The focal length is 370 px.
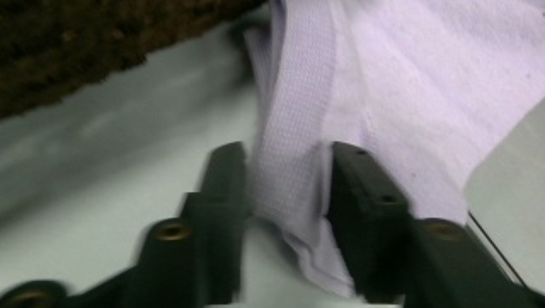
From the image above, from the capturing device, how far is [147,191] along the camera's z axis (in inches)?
4.39

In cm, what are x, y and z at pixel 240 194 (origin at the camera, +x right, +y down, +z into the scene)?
(-0.7, 0.8, 7.6)

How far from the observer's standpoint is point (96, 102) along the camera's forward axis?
0.115 meters

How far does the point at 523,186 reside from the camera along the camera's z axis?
155 millimetres

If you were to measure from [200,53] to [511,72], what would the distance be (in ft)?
0.399

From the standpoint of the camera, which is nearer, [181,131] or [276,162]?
[276,162]

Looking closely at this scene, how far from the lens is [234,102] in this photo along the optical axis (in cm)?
13.0

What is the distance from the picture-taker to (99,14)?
0.305ft

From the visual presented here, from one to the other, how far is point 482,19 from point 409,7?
0.107 feet

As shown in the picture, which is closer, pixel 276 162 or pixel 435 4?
pixel 276 162

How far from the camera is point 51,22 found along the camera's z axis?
0.086m

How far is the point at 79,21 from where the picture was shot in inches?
3.57

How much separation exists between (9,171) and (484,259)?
11.8 cm

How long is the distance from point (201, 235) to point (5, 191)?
0.071m

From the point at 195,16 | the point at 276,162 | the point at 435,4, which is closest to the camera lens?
the point at 276,162

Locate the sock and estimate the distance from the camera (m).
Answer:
[292, 116], 0.093 m

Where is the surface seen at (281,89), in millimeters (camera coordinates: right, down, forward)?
(2, -16, 94)

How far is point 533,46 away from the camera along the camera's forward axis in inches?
6.14
